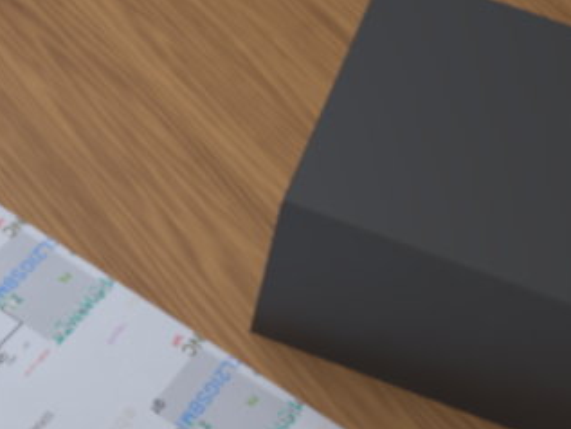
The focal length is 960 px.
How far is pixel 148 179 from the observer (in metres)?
0.303

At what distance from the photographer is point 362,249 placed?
0.230 meters

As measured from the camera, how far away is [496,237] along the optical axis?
230 mm

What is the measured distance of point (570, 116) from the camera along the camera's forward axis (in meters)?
0.258

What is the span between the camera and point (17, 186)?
294 mm

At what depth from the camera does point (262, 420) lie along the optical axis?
259mm

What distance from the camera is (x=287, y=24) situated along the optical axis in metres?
0.355
